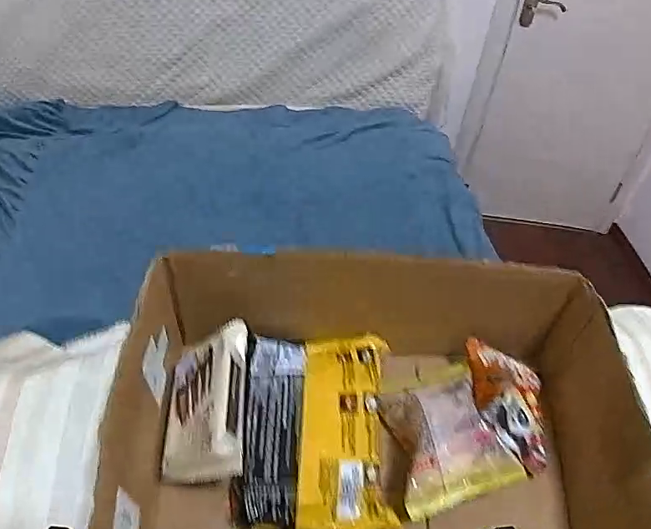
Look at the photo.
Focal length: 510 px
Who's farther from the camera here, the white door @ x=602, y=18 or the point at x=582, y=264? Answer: the point at x=582, y=264
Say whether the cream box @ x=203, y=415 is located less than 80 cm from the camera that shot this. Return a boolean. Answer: true
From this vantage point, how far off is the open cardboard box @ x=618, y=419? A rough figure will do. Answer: 30 cm
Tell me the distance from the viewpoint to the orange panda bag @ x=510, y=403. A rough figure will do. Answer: 35 cm
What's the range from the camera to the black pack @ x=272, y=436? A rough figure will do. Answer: 33 cm
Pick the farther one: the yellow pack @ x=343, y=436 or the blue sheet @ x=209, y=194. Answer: the blue sheet
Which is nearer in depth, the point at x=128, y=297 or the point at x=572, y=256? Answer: the point at x=128, y=297
